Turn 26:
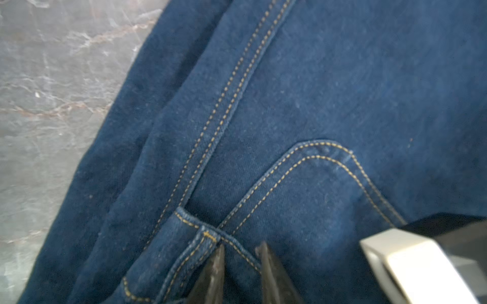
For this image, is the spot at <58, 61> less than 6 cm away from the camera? no
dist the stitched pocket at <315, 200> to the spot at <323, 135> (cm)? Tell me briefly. Approximately 3.3 cm.
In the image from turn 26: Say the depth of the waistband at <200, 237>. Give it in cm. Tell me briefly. 8.8 cm or so.
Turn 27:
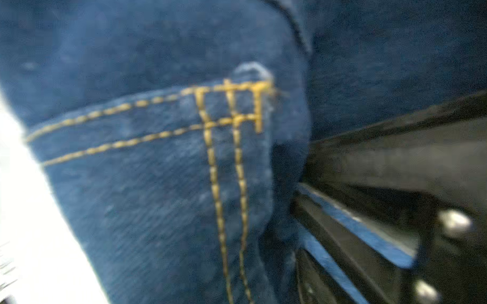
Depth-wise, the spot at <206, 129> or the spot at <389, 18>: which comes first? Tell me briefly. Going with the spot at <206, 129>.
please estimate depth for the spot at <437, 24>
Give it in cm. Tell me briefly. The spot at <437, 24> sits about 8.2 cm away.
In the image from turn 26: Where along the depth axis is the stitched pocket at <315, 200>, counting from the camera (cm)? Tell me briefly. Somewhere near 9.3 cm.
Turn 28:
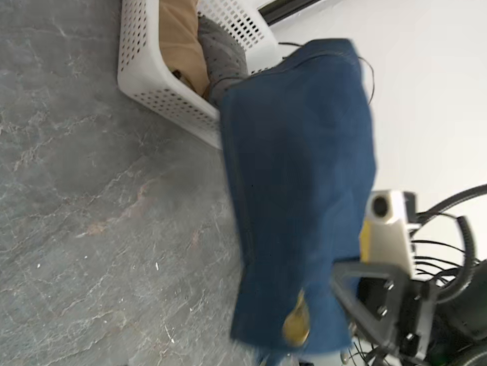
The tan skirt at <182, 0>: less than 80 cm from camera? yes
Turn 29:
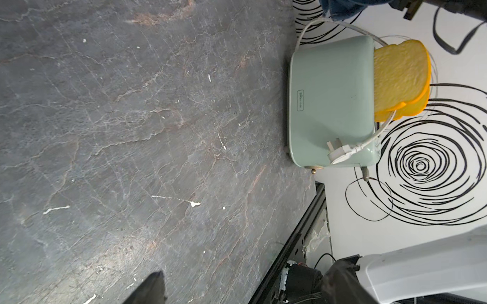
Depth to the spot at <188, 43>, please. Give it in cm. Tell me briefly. I'd say 26.6 cm.
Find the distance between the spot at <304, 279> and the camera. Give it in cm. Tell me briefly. Somewhere near 42.4 cm.
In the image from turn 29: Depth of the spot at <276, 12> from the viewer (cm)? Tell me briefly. Somewhere near 43.8 cm.
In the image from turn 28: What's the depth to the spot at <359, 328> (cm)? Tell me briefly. I'd estimate 27.7 cm.
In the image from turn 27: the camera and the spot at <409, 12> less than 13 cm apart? yes
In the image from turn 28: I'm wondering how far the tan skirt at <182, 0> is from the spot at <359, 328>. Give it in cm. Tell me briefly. I'd say 42.2 cm.
